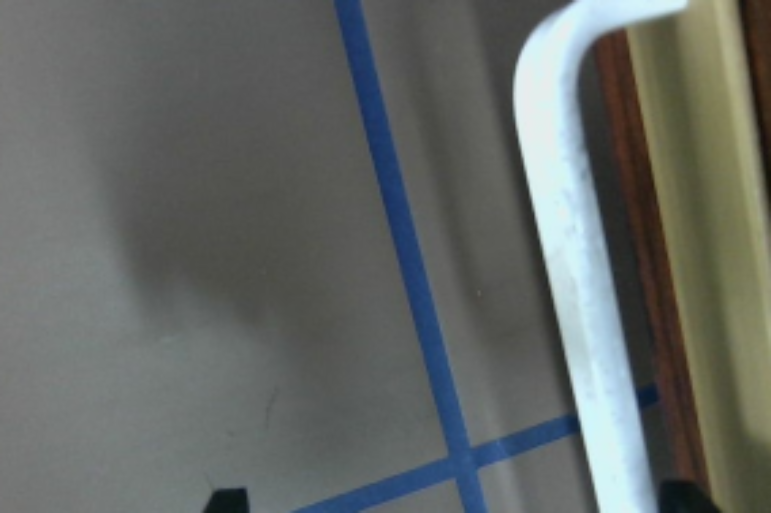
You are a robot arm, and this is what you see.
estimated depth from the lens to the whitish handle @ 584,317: 142 millimetres
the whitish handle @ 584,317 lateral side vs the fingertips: Right
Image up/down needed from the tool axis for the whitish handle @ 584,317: Up
